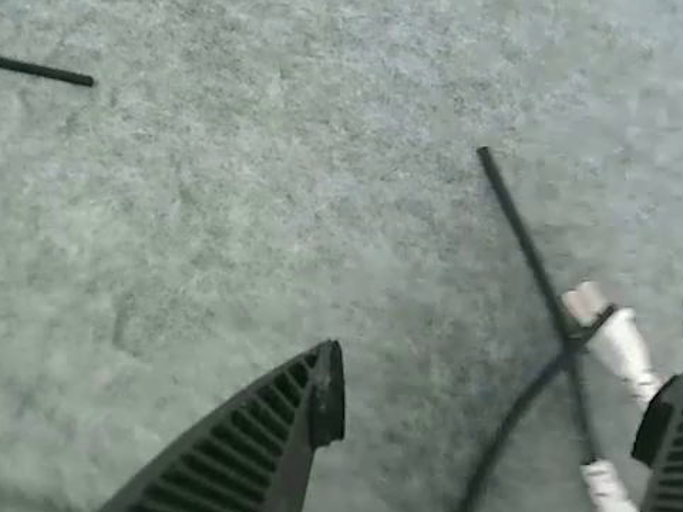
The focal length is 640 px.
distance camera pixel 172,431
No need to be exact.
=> Roughly 20 cm from the viewpoint.
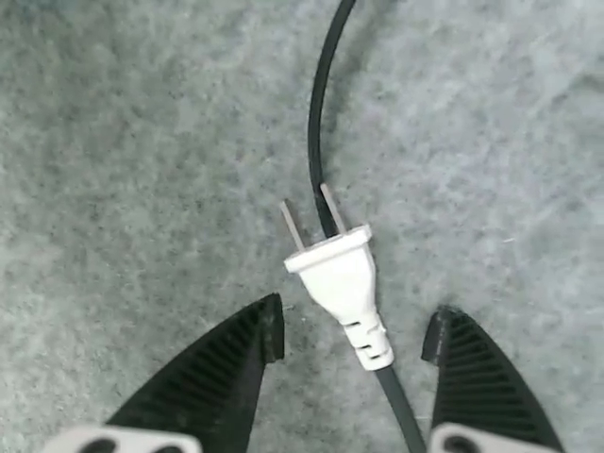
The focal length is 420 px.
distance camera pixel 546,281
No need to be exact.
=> Roughly 11 cm from the viewpoint.
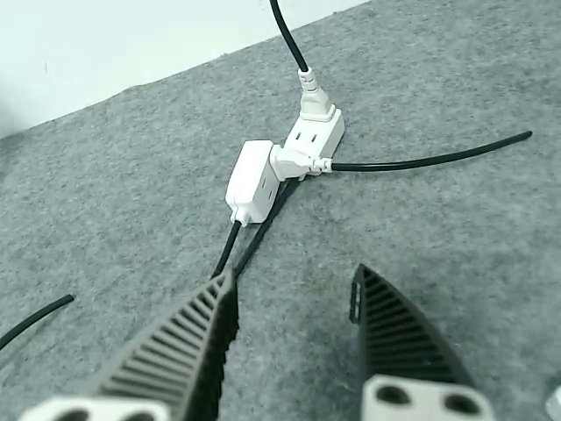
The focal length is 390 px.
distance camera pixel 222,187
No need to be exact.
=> Roughly 29 cm from the viewpoint.
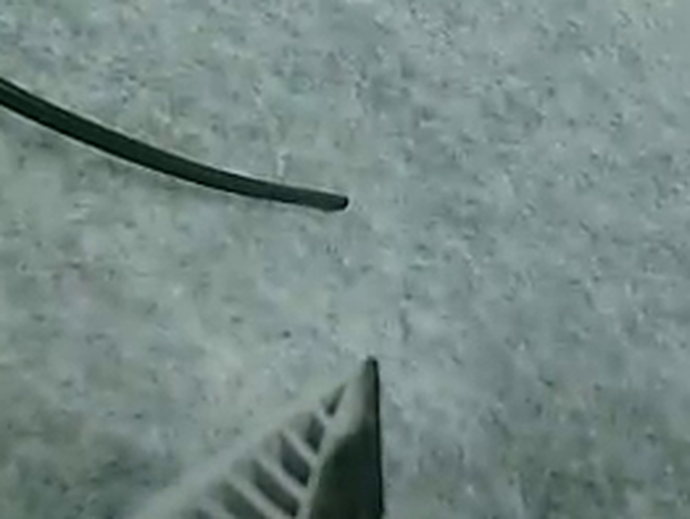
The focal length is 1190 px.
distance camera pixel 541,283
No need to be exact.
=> Roughly 33 cm from the viewpoint.
